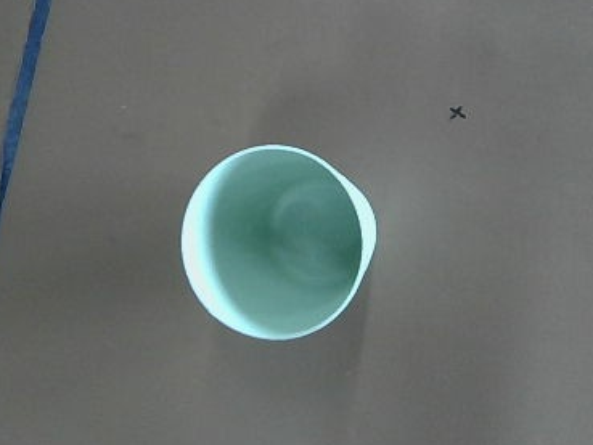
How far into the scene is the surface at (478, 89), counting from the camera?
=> 35.4 cm
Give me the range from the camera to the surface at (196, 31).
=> 39.3 cm
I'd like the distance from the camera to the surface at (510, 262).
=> 35.4 cm
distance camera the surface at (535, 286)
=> 35.1 cm
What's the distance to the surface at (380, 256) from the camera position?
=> 37.1 cm
